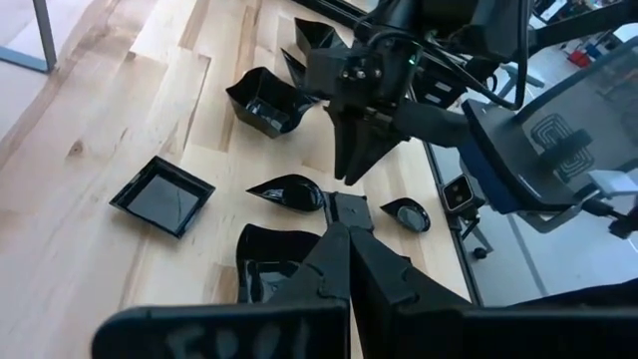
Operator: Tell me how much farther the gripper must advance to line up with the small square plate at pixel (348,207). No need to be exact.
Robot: About 25 centimetres.
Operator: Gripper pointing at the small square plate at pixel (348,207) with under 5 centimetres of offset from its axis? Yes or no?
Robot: No
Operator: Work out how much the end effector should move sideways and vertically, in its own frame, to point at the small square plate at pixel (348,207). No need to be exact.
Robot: 2 centimetres to the right, 10 centimetres down.
